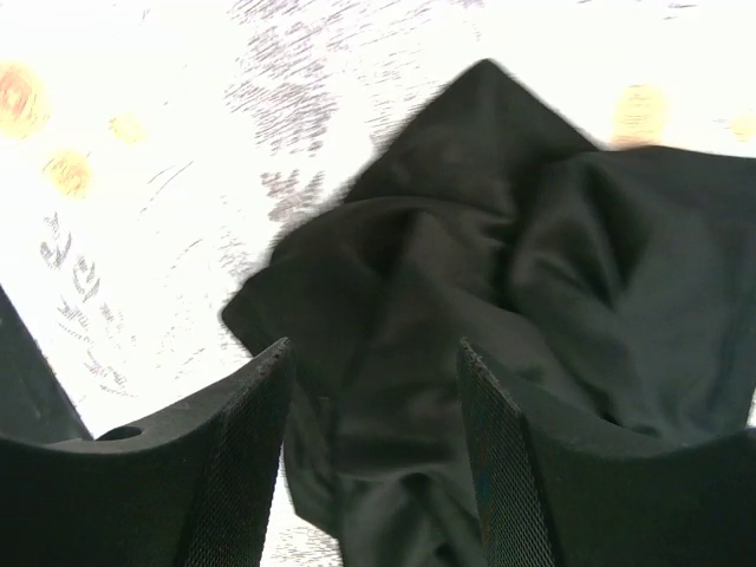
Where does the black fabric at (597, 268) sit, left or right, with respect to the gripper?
Right
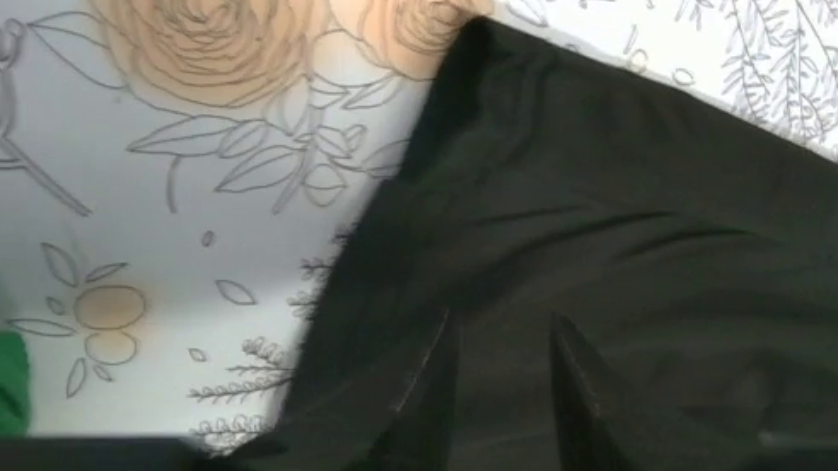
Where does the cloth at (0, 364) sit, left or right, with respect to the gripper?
Left
